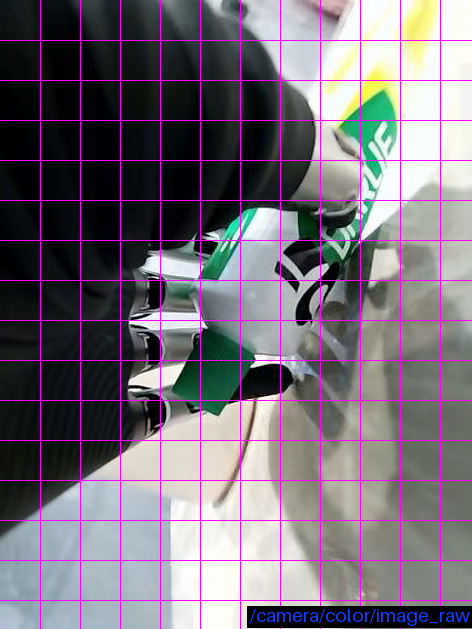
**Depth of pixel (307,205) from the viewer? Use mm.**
95

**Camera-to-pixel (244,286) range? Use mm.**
113

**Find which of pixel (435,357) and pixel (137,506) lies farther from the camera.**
pixel (137,506)

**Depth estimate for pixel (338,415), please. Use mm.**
124

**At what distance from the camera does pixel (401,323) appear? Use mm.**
105

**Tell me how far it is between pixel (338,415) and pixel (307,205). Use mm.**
82

